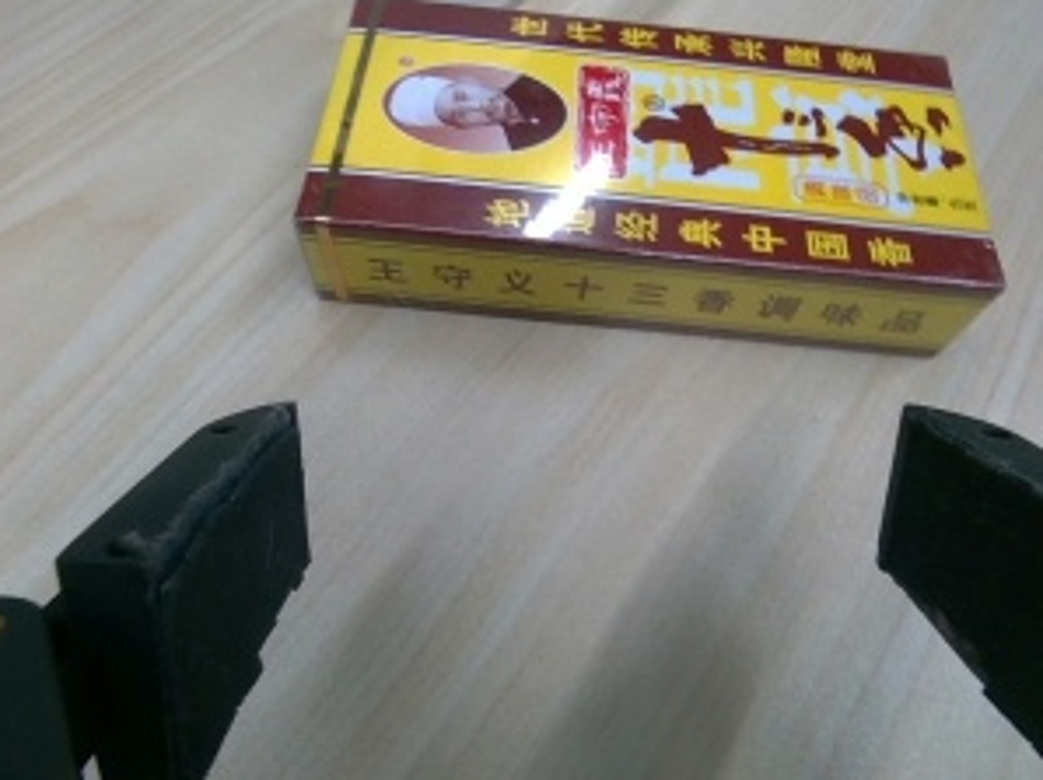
Measured along its longest side, the box is about 11.8 cm.
The width of the box is 6.0 cm.
